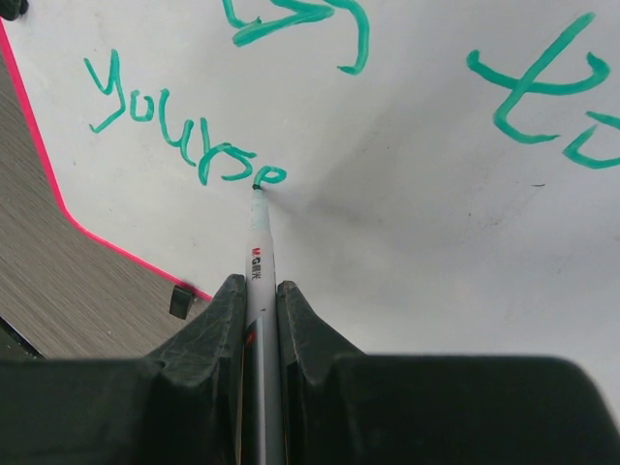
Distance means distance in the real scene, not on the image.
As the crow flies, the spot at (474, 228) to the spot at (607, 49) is seven centimetres.
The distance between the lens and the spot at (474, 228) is fifteen centimetres.
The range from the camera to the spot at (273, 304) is twelve centimetres.
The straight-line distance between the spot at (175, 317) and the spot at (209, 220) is eleven centimetres.
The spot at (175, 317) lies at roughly twenty-nine centimetres from the camera.
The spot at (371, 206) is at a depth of sixteen centimetres.
